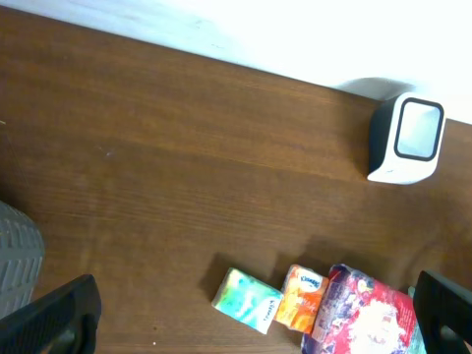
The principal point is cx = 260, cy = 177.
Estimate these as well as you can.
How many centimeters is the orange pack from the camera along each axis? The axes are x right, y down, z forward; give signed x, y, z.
(6.0, 14.1, 42.2)
